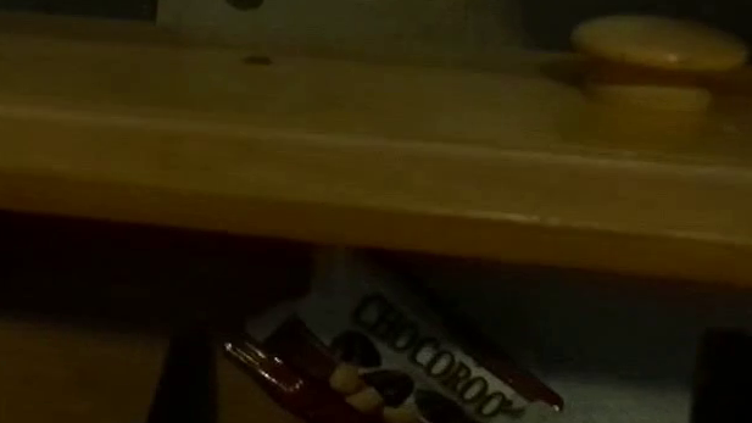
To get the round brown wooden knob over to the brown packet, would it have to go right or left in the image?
Left.
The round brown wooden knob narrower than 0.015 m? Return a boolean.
False
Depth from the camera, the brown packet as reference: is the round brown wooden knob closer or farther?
Closer.
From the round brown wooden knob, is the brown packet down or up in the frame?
Down.
